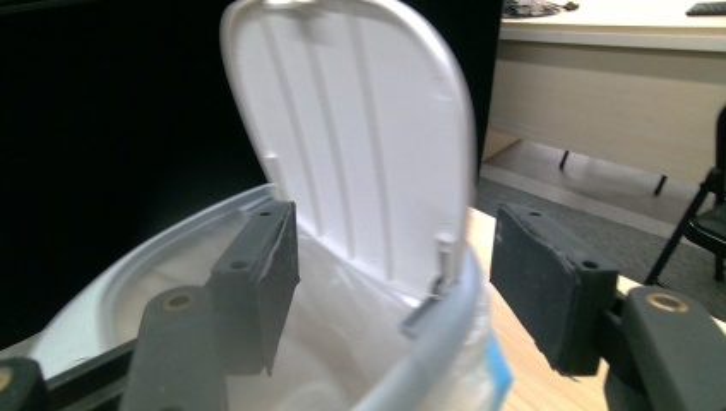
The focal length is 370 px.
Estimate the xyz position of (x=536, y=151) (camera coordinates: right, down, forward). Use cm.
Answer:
(98.4, -30.2, 209.4)

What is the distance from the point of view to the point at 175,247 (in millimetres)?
249

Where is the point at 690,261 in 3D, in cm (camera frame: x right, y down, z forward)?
(116.4, 19.9, 130.9)

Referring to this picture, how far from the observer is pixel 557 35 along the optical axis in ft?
4.469

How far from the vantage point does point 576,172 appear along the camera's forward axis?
1.864m

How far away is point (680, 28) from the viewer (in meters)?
1.122

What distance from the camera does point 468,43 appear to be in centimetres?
119.7

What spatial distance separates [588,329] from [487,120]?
1477 millimetres

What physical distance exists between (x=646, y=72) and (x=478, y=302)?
4.859 ft

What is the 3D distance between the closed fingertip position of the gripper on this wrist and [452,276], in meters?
0.074

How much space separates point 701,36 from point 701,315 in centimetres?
149.3

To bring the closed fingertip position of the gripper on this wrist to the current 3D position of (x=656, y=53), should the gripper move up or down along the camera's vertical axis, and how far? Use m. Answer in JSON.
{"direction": "up", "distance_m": 0.496}

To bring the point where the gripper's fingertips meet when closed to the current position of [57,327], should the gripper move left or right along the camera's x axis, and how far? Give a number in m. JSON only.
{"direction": "left", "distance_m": 0.159}

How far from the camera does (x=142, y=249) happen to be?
0.234 metres

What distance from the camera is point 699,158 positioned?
1.251 meters

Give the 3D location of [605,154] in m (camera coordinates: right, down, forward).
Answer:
(0.961, -0.198, 1.463)

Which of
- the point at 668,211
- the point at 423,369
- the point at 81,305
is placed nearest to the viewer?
the point at 423,369

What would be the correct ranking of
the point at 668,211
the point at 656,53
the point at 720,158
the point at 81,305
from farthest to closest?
the point at 668,211 → the point at 656,53 → the point at 720,158 → the point at 81,305

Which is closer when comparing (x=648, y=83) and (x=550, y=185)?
(x=648, y=83)

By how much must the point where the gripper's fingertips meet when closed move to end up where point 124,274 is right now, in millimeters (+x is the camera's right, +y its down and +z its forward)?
(-151, 35, 108)

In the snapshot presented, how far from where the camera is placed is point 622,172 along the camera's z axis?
1799 mm

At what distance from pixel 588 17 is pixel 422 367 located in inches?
64.57

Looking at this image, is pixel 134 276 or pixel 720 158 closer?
pixel 134 276

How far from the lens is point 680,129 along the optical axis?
1249mm

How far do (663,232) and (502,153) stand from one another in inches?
34.65

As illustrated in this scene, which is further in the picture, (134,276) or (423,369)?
(134,276)

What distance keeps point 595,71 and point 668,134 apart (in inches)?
13.02
